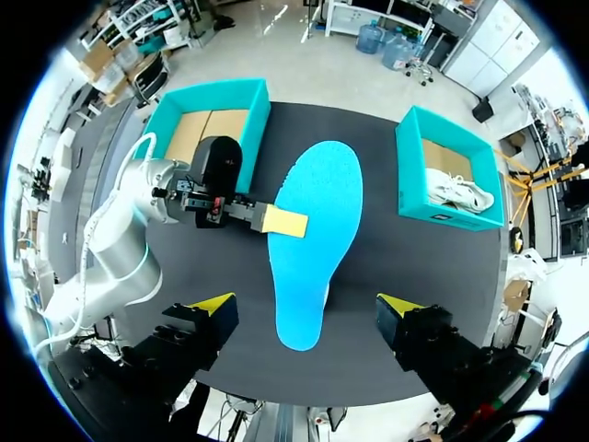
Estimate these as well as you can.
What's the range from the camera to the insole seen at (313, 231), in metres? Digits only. 0.179
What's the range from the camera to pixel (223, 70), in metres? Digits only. 1.449
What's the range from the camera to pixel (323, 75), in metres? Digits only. 1.454
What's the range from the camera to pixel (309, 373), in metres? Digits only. 0.448
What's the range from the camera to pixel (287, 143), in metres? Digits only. 0.521
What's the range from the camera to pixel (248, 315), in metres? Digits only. 0.466
